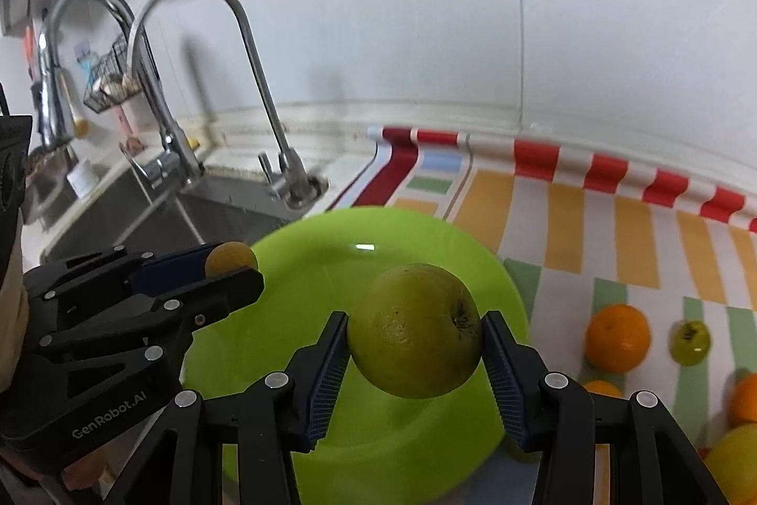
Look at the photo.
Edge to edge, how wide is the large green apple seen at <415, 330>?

About 4.5 centimetres, judging by the image.

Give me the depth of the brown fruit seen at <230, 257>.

I'd estimate 14.3 centimetres.

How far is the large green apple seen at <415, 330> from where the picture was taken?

Depth: 9.4 centimetres.

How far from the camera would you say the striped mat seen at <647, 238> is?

I'd estimate 22.3 centimetres.

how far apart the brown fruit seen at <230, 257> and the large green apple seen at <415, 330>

Somewhere around 10.6 centimetres.

